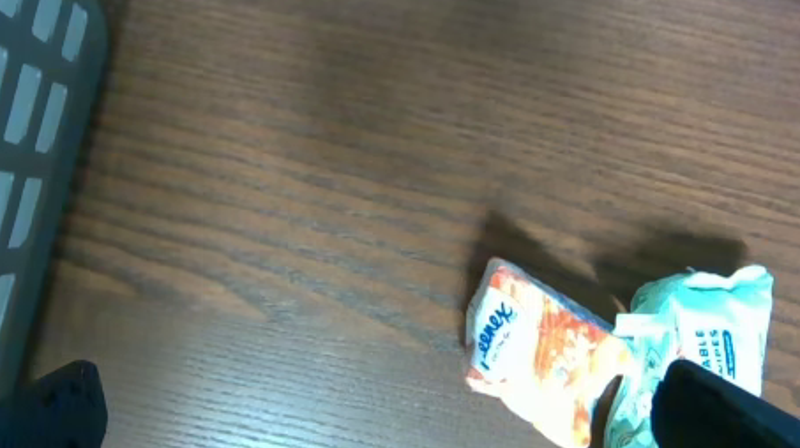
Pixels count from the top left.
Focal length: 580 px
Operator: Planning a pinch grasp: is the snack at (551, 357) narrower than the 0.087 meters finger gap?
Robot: Yes
